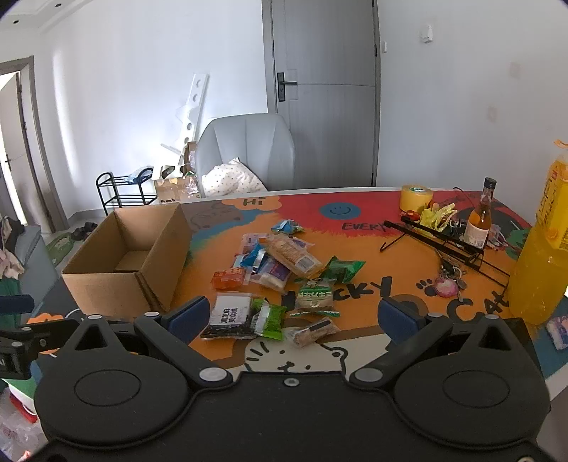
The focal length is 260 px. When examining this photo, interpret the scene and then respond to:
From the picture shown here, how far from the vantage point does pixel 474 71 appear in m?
0.670

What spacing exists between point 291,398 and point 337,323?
30.1 cm

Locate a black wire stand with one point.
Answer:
[437,242]

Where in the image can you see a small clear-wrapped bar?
(312, 331)

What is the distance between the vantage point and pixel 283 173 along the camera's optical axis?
1.147m

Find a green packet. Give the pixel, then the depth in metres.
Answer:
[272, 318], 0.318 metres

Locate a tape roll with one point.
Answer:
[417,197]

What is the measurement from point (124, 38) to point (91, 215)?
1866 mm

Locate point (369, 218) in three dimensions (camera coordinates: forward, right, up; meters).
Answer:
(0.566, 0.172, 0.035)

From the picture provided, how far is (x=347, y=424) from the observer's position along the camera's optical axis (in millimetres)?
41

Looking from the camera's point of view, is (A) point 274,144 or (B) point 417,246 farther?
(A) point 274,144

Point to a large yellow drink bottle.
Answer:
(543,256)

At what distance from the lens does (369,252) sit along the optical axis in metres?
0.461

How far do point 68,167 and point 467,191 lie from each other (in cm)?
329.4

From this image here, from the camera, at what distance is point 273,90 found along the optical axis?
1.797m

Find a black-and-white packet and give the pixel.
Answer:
(231, 316)

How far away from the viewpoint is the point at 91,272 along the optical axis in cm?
34.9

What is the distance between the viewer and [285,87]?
1791mm

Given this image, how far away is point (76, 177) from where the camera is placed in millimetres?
2096

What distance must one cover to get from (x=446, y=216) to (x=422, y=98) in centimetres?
101.3

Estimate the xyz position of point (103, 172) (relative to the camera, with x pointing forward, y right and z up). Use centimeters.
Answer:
(208.5, -184.8, 61.6)

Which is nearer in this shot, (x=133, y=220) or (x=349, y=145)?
(x=133, y=220)

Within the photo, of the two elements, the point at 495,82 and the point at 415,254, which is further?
the point at 495,82
